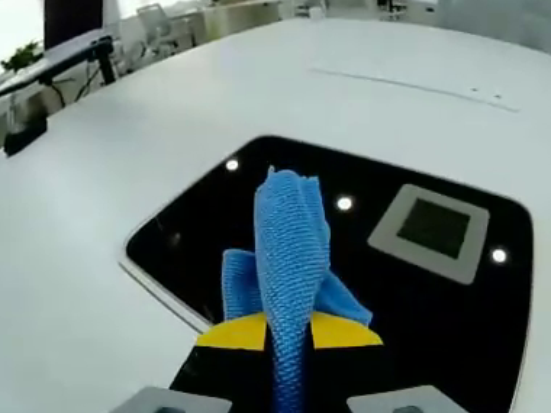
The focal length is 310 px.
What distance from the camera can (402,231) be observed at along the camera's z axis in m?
0.163

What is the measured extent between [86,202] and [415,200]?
0.263m

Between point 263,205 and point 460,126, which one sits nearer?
point 263,205

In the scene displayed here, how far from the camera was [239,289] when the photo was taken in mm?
131

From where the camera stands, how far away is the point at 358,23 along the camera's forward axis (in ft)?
2.578

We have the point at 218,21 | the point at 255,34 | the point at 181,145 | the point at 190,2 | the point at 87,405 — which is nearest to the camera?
the point at 87,405

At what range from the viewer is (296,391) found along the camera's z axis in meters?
0.081

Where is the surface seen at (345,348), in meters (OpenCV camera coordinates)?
(0.020, 0.041, 0.080)

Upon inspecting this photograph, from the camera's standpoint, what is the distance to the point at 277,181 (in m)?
0.134

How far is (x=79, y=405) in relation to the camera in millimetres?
105

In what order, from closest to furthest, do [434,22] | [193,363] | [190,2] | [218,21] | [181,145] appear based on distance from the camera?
1. [193,363]
2. [181,145]
3. [434,22]
4. [218,21]
5. [190,2]

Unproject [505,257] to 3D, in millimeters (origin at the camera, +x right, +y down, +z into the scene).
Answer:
(126, 31, 133)

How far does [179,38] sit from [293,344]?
453.6cm

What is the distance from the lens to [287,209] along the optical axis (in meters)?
0.124

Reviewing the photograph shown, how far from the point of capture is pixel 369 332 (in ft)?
0.286

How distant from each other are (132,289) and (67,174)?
20.6 centimetres

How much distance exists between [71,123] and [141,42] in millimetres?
4190

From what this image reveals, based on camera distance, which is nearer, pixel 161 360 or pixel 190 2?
pixel 161 360

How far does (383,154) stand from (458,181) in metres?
0.066

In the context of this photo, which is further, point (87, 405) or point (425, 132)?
point (425, 132)

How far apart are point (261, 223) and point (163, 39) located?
429.1cm

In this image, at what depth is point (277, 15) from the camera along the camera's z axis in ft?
11.706

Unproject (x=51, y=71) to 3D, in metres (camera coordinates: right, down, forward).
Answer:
(-0.474, -0.272, 0.470)
